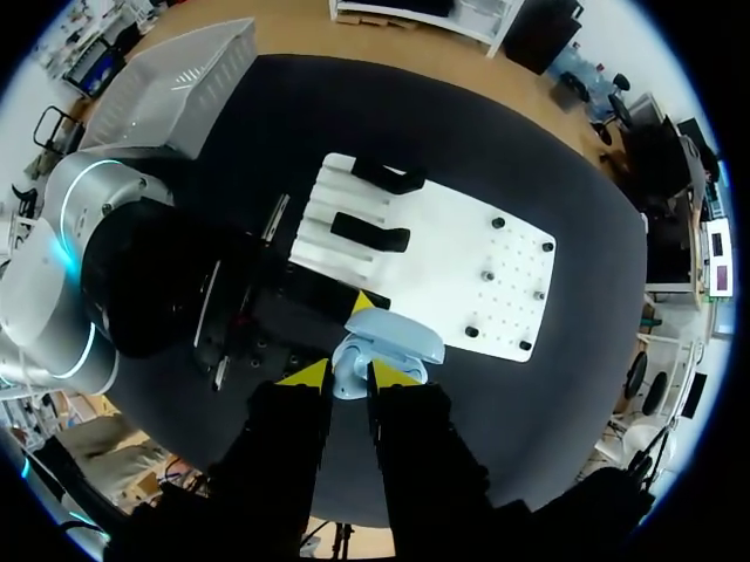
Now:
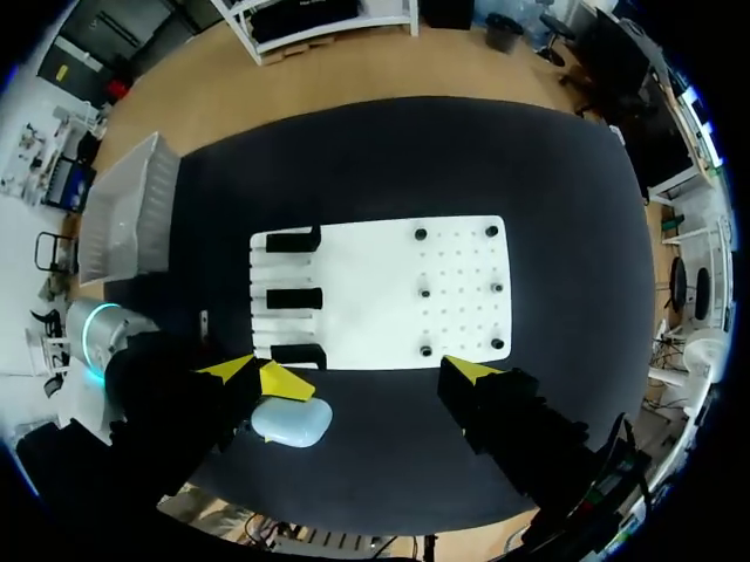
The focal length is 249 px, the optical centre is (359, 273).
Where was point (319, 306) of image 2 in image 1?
[401, 247]
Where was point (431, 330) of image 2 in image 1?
[480, 313]
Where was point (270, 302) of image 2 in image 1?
[335, 226]
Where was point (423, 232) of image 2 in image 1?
[502, 222]
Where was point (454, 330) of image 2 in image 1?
[497, 320]
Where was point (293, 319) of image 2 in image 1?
[347, 255]
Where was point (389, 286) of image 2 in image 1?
[459, 257]
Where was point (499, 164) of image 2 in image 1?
[564, 197]
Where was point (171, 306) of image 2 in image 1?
[186, 199]
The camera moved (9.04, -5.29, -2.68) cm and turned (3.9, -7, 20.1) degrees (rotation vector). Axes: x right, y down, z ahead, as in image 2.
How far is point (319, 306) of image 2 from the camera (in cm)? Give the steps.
In image 1: (401, 247)
Lens distortion: small
Corrected for the turn = (401, 247) rotated by (-3.9, 7, -20.1) degrees = (423, 245)
Shift in x = 423 - 319 = 104 px
Pixels from centre = 423 - 359 = 64 px
Depth = (focal length · move right - pixels from centre · move ahead) / shift = (249 · 9.04 - 64 · (-2.68)) / 104 = (2250.96 - (-171.52)) / 104 = 2422.48 / 104 = 23.3 cm
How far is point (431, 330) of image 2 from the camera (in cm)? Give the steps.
In image 1: (480, 313)
Lens distortion: too large to triangulate
Estimated depth ≈ 24.6 cm
